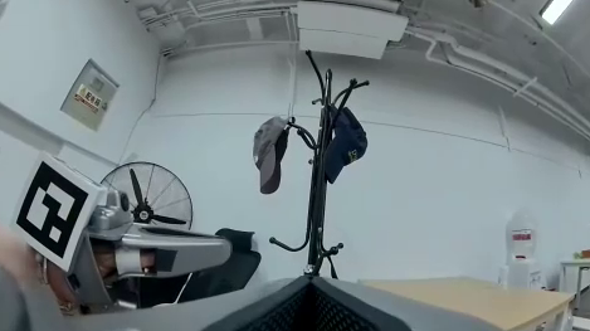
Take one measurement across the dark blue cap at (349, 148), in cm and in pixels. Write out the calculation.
Physical size ≈ 11.1 cm
Edges: (331, 143), (364, 153)
Size in pixels = sqrt((364 - 331)^2 + (153 - 143)^2) = 34 px
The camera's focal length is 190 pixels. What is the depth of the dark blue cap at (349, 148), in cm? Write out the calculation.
Depth = focal length * physical size / size in pixels = 190 * 11.1 / 34 = 62.0 cm
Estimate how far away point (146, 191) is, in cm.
115.3
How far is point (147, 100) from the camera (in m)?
1.705
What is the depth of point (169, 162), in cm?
158.7
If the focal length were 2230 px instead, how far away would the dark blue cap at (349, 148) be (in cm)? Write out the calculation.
Depth = focal length * physical size / size in pixels = 2230 * 11.1 / 34 = 728.0 cm
